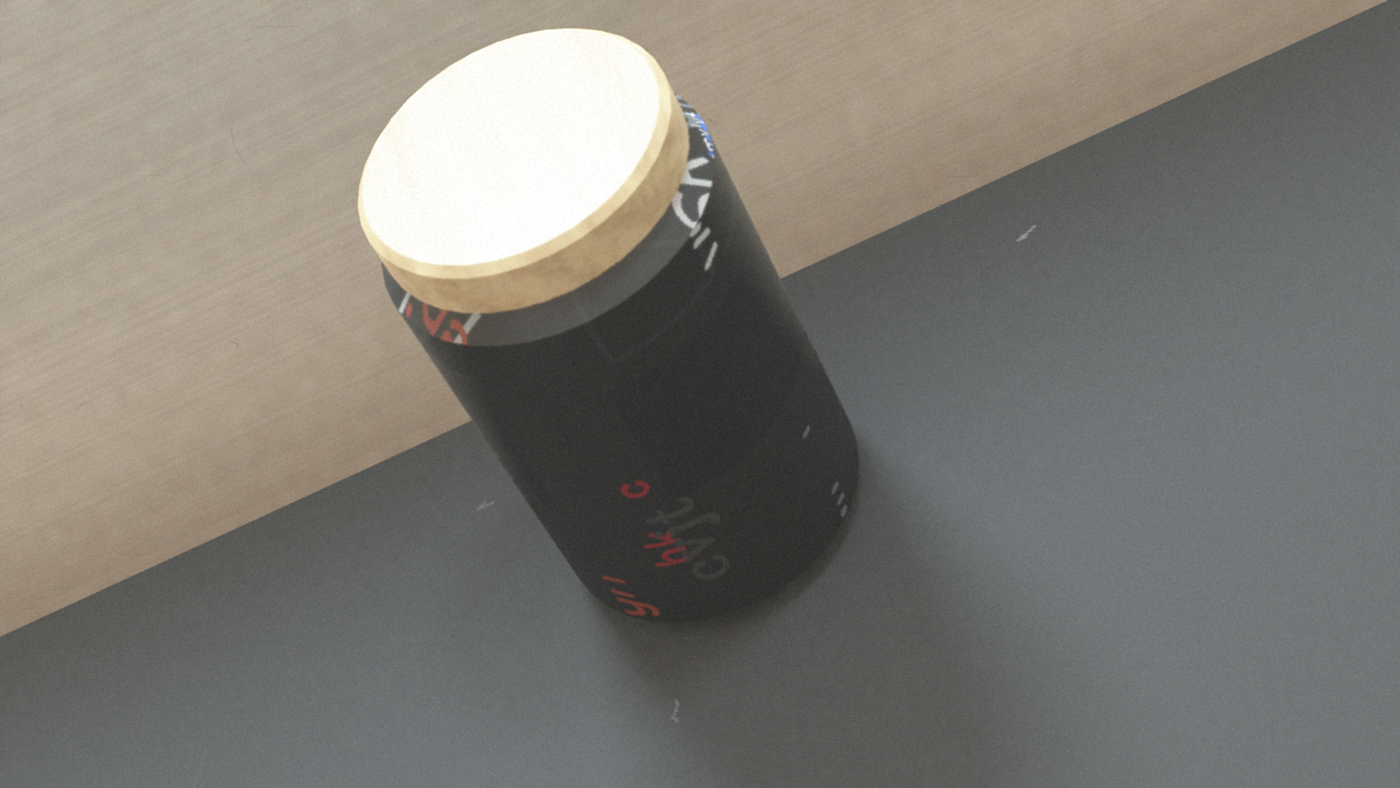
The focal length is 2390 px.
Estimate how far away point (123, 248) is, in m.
0.696
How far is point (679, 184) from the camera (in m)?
0.495
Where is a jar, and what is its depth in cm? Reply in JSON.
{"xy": [612, 322], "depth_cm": 49.1}
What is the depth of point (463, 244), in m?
0.486
